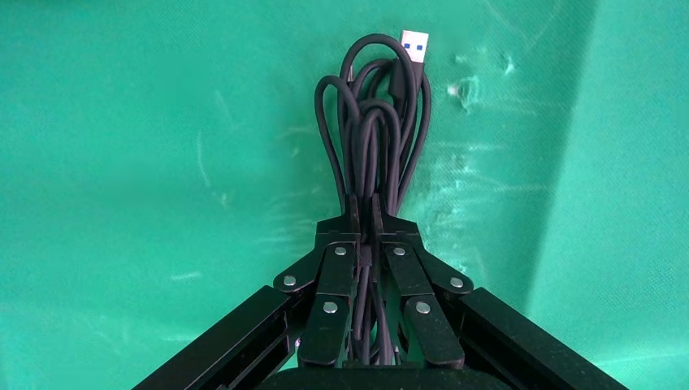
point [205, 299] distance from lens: 20.6 cm
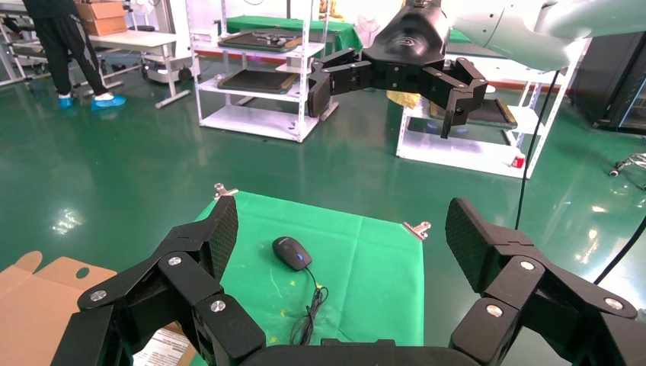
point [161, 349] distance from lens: 56.7 cm
